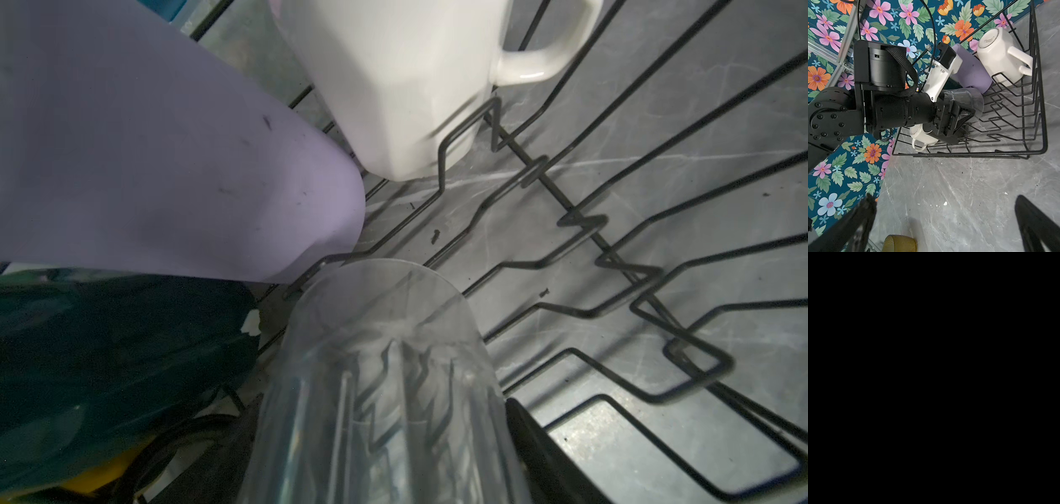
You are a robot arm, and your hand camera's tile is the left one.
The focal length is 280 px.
Quick one: in the hand's frame, is the lilac tumbler at 153,153 up or down from the tool line, and how far?
up by 7.9 cm
Give the distance from the end effector fingertips to the cream mug at 394,78.
approximately 9.9 cm
What's the camera depth reading for the lilac tumbler at 153,153?
approximately 6.1 cm
What lateral correction lines the TCP up with the lilac tumbler at 153,153?
left by 5.0 cm
